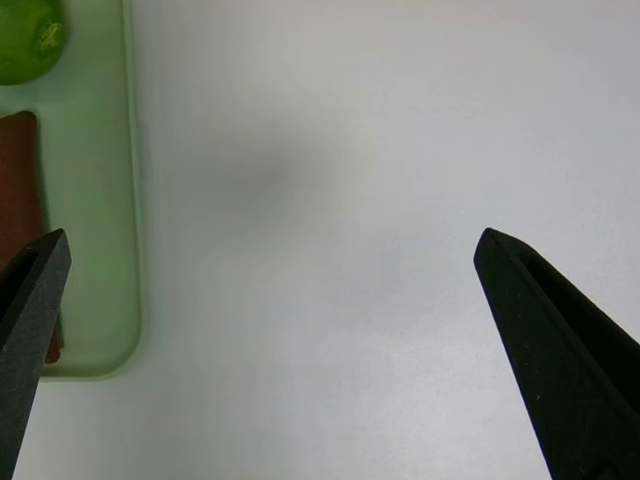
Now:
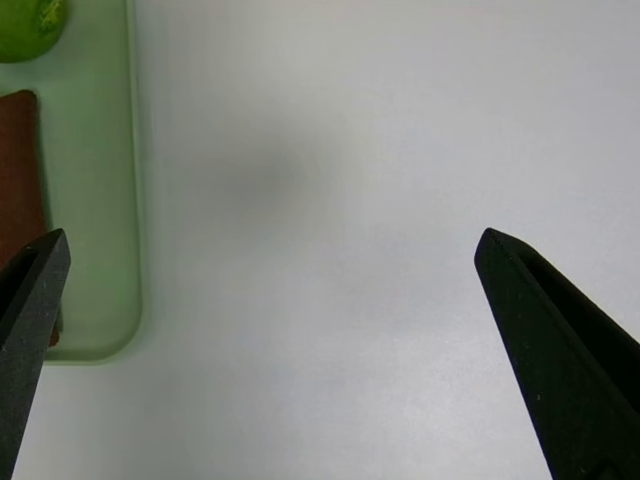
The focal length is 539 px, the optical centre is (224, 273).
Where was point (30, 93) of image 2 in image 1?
[30, 114]
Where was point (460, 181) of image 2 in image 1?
[452, 196]
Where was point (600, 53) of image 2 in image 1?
[586, 69]
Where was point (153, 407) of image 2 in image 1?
[154, 420]
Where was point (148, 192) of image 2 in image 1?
[147, 209]
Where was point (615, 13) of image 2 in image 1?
[600, 31]
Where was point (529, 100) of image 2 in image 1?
[519, 116]
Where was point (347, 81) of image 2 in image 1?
[341, 99]
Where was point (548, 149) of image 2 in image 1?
[538, 164]
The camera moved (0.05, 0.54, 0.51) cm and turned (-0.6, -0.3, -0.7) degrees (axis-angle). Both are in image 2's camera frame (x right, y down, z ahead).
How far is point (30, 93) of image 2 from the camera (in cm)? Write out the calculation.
Same point in image 1: (30, 114)
Lens distortion: small
Corrected for the turn = (30, 114) rotated by (0.6, 0.3, 0.7) degrees = (35, 106)
Disparity in y = 106 − 93 = 13 px
Pixels from centre = 106 − 273 = -167 px
Depth = (focal length × move down − pixels from centre × move ahead) / disparity = (539 × 0.54 − (-167) × 0.51) / 13 = (291.06 − (-85.17)) / 13 = 376.23 / 13 = 28.9 cm
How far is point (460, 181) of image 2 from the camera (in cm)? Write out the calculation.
Same point in image 1: (452, 196)
Lens distortion: small
Corrected for the turn = (452, 196) rotated by (0.6, 0.3, 0.7) degrees = (457, 193)
Disparity in y = 193 − 181 = 12 px
Pixels from centre = 193 − 273 = -80 px
Depth = (focal length × move down − pixels from centre × move ahead) / disparity = (539 × 0.54 − (-80) × 0.51) / 12 = (291.06 − (-40.8)) / 12 = 331.86 / 12 = 27.7 cm
